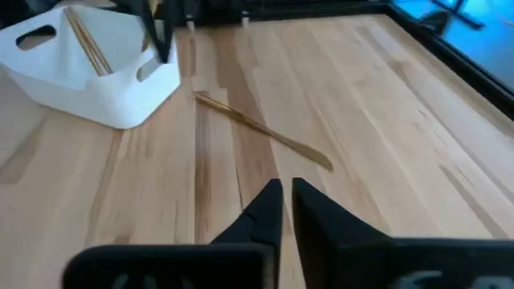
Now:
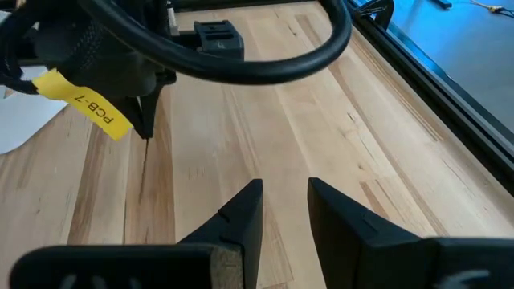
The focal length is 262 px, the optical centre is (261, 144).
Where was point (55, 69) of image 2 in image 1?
moved
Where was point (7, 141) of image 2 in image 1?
[134, 118]
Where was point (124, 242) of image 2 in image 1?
[242, 201]
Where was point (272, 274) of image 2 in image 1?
hidden
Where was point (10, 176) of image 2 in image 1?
[137, 146]
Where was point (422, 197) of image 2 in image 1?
[500, 181]
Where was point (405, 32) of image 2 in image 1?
hidden
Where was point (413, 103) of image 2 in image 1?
[478, 102]
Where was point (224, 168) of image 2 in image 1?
[316, 148]
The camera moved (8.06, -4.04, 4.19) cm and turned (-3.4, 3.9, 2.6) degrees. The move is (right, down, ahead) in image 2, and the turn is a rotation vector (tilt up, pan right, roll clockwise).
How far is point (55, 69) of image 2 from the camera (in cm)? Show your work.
In image 1: it moved, so can't triangulate
Depth ~ 13.2 cm
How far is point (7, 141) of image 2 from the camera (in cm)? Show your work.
In image 1: (134, 118)
Lens distortion: small
Without the rotation = (134, 118) rotated by (3.4, -3.9, -2.6) degrees = (109, 107)
Disparity in x = 109 - 7 = 102 px
Pixels from centre = 109 - 261 = -152 px
Depth = (focal length * move right - pixels from centre * move ahead) / disparity = (262 * 8.06 - (-152) * 4.19) / 102 = (2111.72 - (-636.88)) / 102 = 2748.6 / 102 = 26.9 cm
